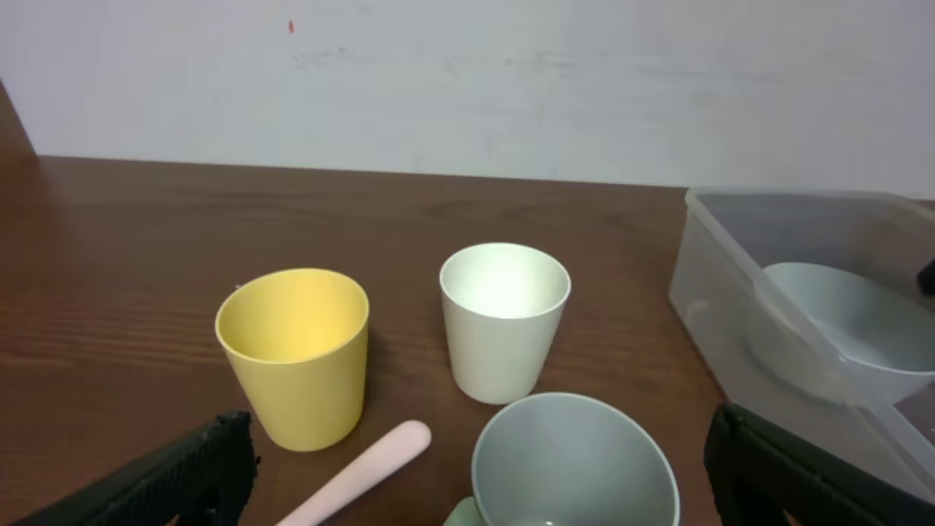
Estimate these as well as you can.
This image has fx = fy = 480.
Operator: From the camera's perspective, if the gripper moves sideways to knock the grey-blue cup aside, is the gripper side farthest from the grey-blue cup its left or right?
Robot: Left.
Operator: After giving the photo a quarter turn to the right, is the gripper below or above the grey-blue cup?
Robot: Above.
